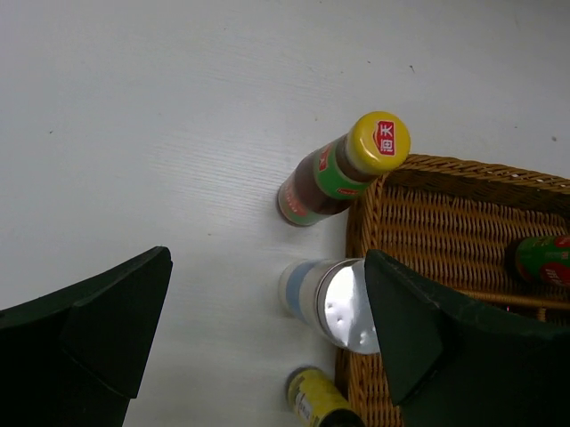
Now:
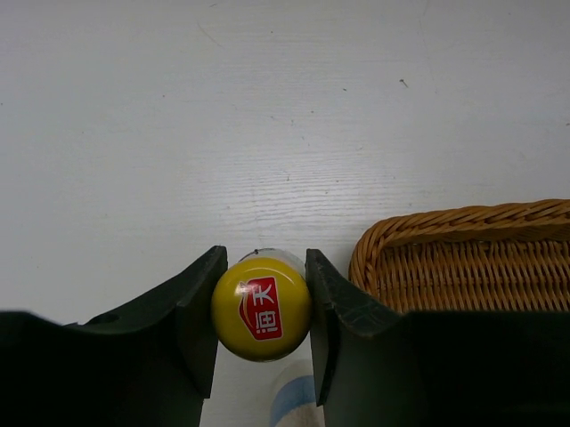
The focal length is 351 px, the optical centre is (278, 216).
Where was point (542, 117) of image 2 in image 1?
[501, 118]
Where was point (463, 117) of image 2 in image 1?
[449, 105]
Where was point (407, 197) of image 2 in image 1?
hidden
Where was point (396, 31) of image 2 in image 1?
[413, 28]
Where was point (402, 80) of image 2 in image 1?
[411, 66]
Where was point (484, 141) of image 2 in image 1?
[461, 125]
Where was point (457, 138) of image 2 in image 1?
[442, 118]
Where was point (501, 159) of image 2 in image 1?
[470, 141]
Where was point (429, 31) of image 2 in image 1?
[436, 35]
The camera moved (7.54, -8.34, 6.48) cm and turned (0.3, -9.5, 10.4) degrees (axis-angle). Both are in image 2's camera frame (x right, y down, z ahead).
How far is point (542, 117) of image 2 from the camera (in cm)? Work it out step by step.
Same point in image 1: (501, 118)
Lens distortion: small
With the camera's turn undone = (501, 118) rotated by (-0.3, 9.5, -10.4) degrees = (567, 58)
Parallax in y = 58 - 117 = -59 px
Pixels from centre = 58 - 216 = -158 px
Depth = (focal length * move down - pixels from centre * move ahead) / parallax = (351 * (-8.34) - (-158) * 6.48) / (-59) = (-2927.34 - (-1023.84)) / (-59) = -1903.5 / (-59) = 32.3 cm
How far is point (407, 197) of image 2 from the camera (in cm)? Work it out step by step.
Same point in image 1: hidden, so can't triangulate
Estimated depth ~ 30.6 cm
